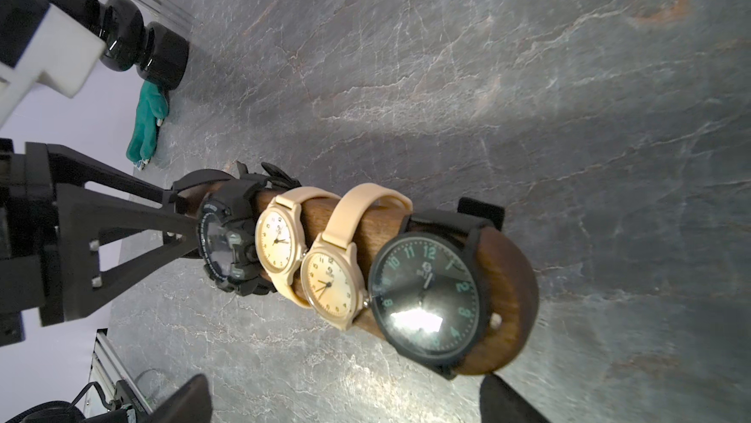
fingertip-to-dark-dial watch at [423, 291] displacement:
Right: 26 mm / up: 29 mm / forward: 13 mm.
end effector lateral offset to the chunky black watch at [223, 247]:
Left: 68 mm.
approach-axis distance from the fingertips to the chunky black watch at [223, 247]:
77 mm.
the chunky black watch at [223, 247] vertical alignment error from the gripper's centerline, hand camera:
Up: 8 mm.
